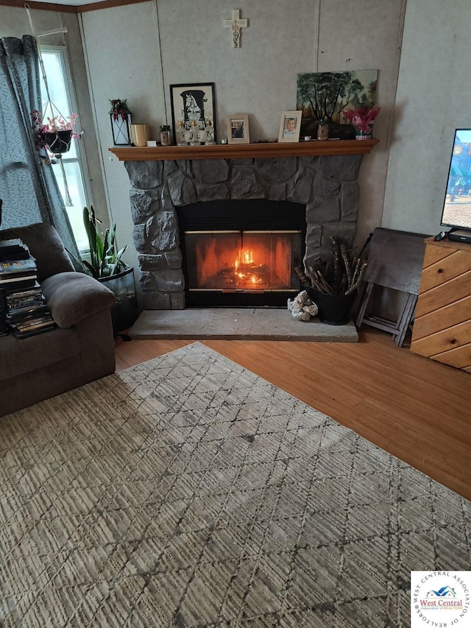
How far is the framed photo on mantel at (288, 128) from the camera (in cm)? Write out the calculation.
Edge pixels: (291, 110), (288, 142)
True span ≈ 22.2 cm
Apparent span = sqrt((291 - 288)^2 + (142 - 110)^2) = 32 px
Focal length ≈ 450 px
Depth = focal length * true span / apparent span = 450 * 22.2 / 32 = 312.2 cm
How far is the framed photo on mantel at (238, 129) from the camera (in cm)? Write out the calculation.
Edge pixels: (238, 113), (238, 144)
True span ≈ 21.5 cm
Apparent span = 144 - 113 = 31 px
Depth = focal length * true span / apparent span = 450 * 21.5 / 31 = 312.1 cm
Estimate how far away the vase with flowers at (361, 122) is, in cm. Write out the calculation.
Edge pixels: (343, 111), (379, 111)
True span ≈ 23.9 cm
Apparent span = 379 - 343 = 36 px
Depth = focal length * true span / apparent span = 450 * 23.9 / 36 = 298.8 cm
